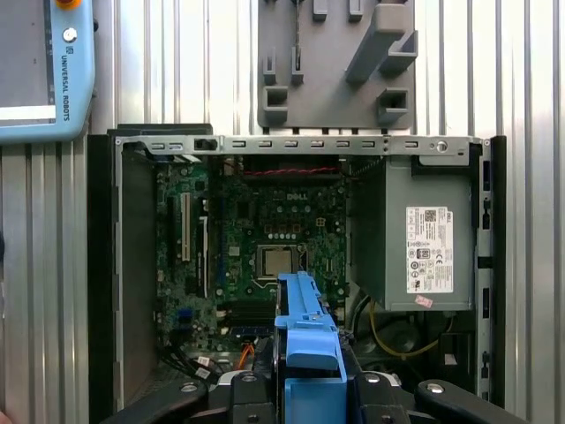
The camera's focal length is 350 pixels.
### How far do you reckon the spot at pixel (531, 258) is from the green motherboard located at (266, 230)?
About 365 millimeters.

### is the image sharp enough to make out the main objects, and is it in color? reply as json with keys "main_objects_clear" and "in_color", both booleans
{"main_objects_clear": true, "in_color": true}

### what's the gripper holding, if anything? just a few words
nothing that i can see

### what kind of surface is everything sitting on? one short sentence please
it's a silvery metal surface with long parallel grooves.

